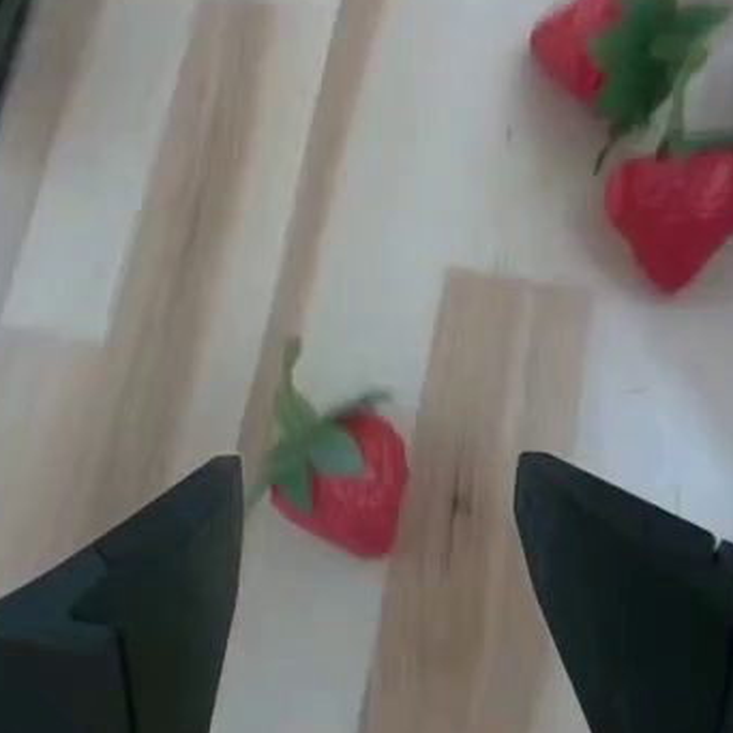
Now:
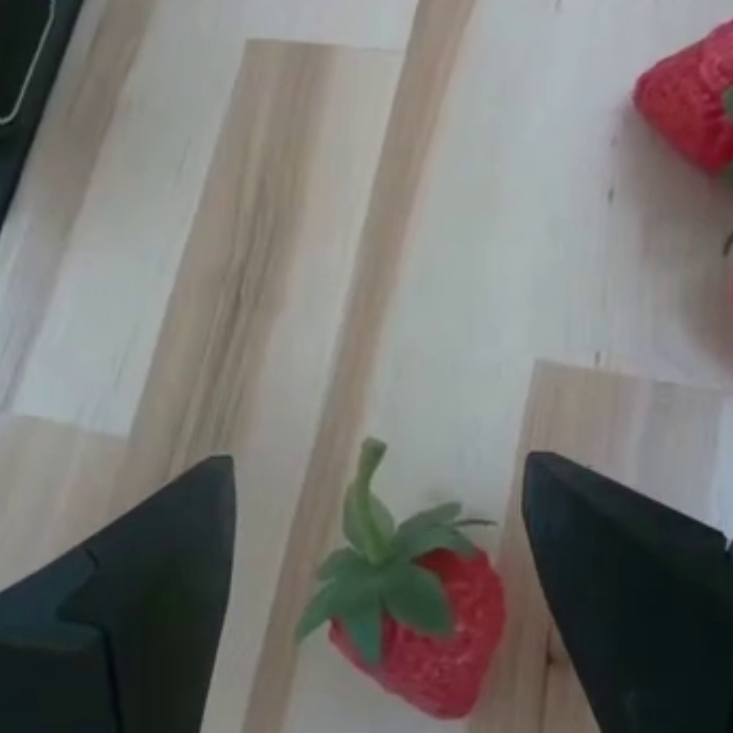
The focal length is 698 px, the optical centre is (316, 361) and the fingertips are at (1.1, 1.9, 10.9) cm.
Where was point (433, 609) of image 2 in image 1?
[349, 462]
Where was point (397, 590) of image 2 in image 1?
[320, 451]
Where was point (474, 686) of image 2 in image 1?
[390, 528]
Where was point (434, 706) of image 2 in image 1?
[355, 544]
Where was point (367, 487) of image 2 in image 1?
[291, 383]
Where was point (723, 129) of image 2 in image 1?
[590, 68]
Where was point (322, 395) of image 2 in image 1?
[270, 302]
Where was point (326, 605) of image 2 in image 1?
[268, 477]
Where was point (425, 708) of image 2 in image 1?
[349, 548]
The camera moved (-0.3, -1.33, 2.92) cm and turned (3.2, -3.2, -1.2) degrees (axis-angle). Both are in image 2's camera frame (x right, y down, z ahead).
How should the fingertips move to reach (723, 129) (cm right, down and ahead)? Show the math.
Same point in image 1: (590, 68)
Lens distortion: small
Corrected for the turn = (590, 68) rotated by (-3.2, 3.2, 1.2) degrees = (635, 113)
Parallax in x = 635 − 723 = -88 px
Pixels from centre = 635 − 316 = 319 px
Depth = (focal length × move right − pixels from centre × move ahead) ÷ parallax = (698 × (-0.3) − 319 × 2.92) ÷ (-88) = (-209.4 − 931.48) ÷ (-88) = -1140.88 ÷ (-88) = 13.0 cm
Right of the camera = (x − centre x) × depth ÷ focal length = (723 − 316) × 13.0 ÷ 698 = 7.6 cm
Down from the camera = (y − centre y) × depth ÷ focal length = (129 − 361) × 13.0 ÷ 698 = -4.3 cm
From the fingertips = (right, down, depth) − fingertips = (7.6, -4.3, 13.0) − (1.1, 1.9, 10.9) = (6.5, -6.2, 2.1) cm
Would the fingertips close on that exact spot? no
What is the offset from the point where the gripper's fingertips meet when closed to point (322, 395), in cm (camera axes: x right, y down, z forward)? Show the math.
Same point in image 1: (270, 302)
Lens distortion: small
Corrected for the turn = (270, 302) rotated by (-3.2, 3.2, 1.2) degrees = (310, 341)
Parallax in y = 341 − 395 = -54 px
Pixels from centre = 341 − 361 = -20 px
Depth = (focal length × move down − pixels from centre × move ahead) ÷ parallax = (698 × (-1.33) − (-20) × 2.92) ÷ (-54) = (-928.34 − (-58.4)) ÷ (-54) = -869.94 ÷ (-54) = 16.1 cm
Right of the camera = (x − centre x) × depth ÷ focal length = (322 − 316) × 16.1 ÷ 698 = 0.1 cm
Down from the camera = (y − centre y) × depth ÷ focal length = (395 − 361) × 16.1 ÷ 698 = 0.8 cm
From the fingertips = (right, down, depth) − fingertips = (0.1, 0.8, 16.1) − (1.1, 1.9, 10.9) = (-1.0, -1.1, 5.2) cm
Would the fingertips close on that exact spot? no
